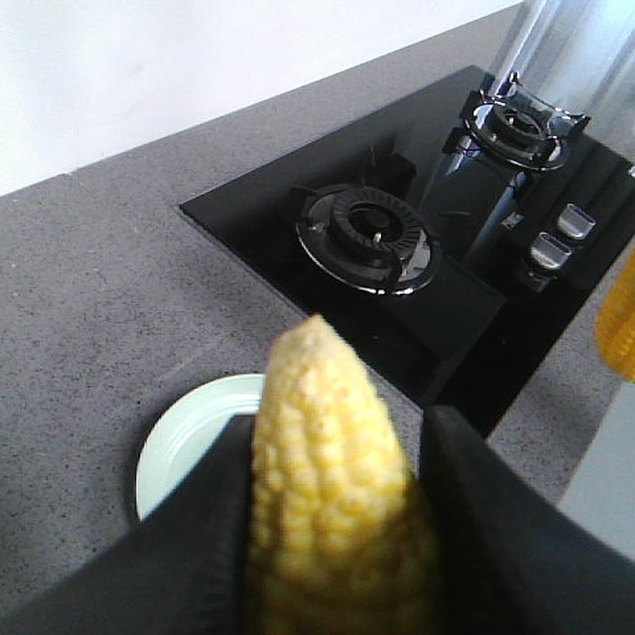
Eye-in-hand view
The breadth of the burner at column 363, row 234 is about 6.5in.
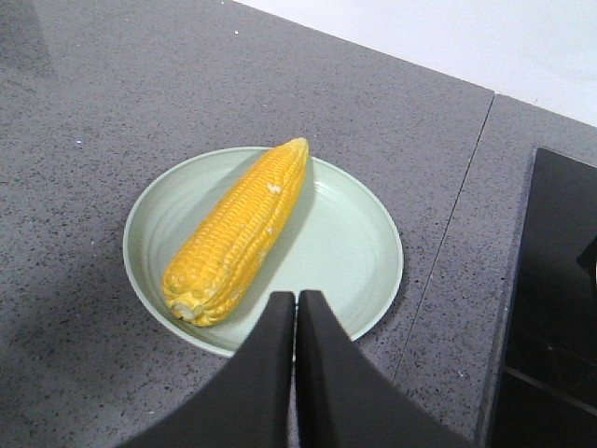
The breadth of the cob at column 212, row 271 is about 1.8in.
